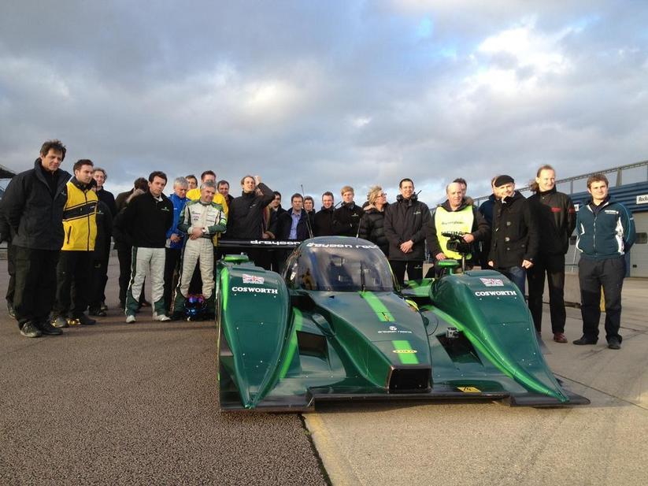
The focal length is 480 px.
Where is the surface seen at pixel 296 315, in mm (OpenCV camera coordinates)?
(-228, 599, 3943)

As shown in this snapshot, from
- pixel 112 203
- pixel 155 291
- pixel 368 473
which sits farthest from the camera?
pixel 112 203

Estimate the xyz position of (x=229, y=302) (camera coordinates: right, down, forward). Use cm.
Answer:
(-71, 45, 359)

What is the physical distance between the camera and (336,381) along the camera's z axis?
3.11 metres

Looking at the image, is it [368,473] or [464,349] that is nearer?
[368,473]

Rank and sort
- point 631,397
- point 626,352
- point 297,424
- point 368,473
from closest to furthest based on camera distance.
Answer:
1. point 368,473
2. point 297,424
3. point 631,397
4. point 626,352

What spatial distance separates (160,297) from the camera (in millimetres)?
6707

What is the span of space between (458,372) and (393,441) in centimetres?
88

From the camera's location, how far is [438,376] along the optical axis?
3234 mm

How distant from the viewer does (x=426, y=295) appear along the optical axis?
15.4 feet

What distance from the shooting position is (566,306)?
9.49 meters

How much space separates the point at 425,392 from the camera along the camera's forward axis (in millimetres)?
2959

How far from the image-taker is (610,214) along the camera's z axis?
5453mm

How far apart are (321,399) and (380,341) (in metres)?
0.63

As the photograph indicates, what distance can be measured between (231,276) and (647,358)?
4.27m

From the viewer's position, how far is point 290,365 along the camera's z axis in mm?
3248

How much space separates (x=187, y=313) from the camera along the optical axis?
22.2 ft

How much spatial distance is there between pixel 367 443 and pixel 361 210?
5.89 metres

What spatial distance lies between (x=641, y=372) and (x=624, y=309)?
550 centimetres

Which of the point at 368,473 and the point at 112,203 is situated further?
the point at 112,203

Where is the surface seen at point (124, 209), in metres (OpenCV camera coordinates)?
(-2.77, -0.47, 6.61)

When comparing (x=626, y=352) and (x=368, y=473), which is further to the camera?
(x=626, y=352)

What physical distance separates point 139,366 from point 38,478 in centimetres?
213
